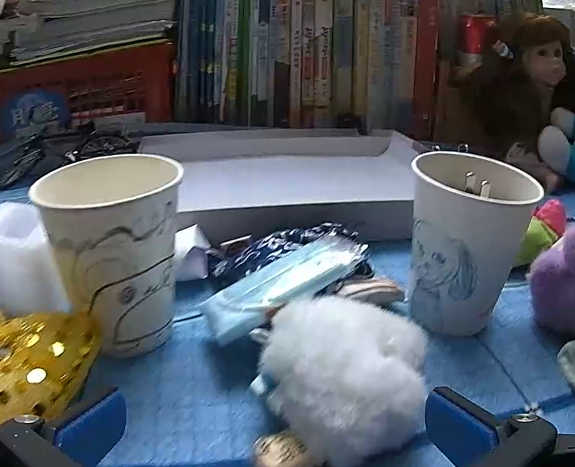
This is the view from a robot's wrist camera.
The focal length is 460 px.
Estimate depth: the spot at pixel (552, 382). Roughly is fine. About 21cm
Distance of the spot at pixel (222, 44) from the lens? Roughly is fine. About 56cm
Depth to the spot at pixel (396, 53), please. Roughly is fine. About 63cm
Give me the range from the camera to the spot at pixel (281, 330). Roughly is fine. About 19cm
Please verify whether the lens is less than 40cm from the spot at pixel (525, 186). Yep
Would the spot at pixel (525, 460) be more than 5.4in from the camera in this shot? Nope
